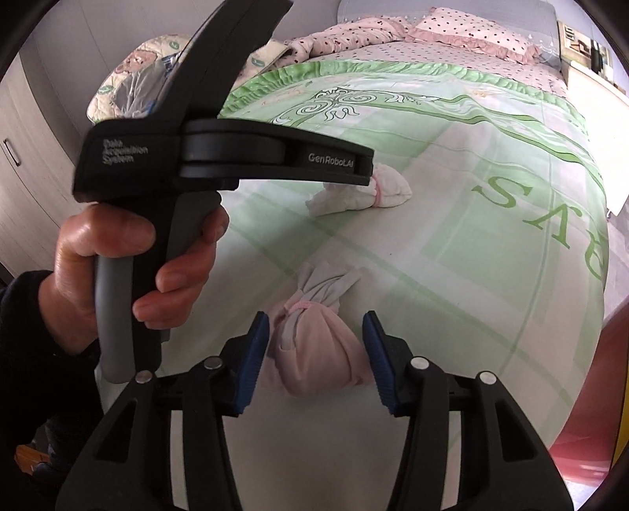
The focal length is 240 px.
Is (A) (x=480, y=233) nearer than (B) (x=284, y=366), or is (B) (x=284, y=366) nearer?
(B) (x=284, y=366)

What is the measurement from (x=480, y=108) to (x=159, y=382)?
17.55 inches

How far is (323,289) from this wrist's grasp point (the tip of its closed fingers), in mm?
19

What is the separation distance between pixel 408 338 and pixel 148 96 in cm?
124.7

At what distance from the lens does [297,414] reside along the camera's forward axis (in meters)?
0.111

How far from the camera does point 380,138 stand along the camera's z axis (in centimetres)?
26.1

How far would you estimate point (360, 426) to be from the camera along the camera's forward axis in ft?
0.323

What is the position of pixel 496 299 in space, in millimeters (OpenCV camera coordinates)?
(107, 26, 112)

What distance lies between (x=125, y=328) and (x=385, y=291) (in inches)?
5.83

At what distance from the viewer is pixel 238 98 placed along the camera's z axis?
602 millimetres

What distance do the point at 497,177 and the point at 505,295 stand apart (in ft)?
0.408

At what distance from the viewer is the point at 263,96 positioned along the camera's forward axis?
0.583 meters

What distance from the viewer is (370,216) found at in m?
0.183

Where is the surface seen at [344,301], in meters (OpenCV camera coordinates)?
(0.018, 0.028, 0.146)

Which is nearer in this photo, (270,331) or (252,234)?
(270,331)

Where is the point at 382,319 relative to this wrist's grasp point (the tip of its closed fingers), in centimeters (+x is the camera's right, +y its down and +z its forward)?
(3.7, 0.0, 0.2)

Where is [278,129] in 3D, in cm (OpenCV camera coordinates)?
(-1.3, -4.2, 7.3)

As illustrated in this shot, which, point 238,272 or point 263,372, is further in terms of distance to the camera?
point 238,272

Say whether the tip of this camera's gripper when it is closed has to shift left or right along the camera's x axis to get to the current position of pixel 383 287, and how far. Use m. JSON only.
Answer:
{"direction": "right", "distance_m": 0.041}

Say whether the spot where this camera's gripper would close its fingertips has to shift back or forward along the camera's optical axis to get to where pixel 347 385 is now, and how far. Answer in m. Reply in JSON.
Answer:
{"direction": "back", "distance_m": 0.026}

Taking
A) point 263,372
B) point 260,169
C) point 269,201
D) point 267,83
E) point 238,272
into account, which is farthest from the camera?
point 267,83

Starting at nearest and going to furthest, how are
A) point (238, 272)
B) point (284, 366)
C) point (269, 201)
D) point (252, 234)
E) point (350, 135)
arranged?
point (284, 366)
point (238, 272)
point (252, 234)
point (269, 201)
point (350, 135)

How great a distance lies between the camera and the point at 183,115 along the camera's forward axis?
0.205 feet

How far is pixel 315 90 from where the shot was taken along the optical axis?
1.607ft

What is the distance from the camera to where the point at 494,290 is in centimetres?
11.6

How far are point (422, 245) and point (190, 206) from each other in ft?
0.464

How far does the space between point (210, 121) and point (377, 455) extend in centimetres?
15.6
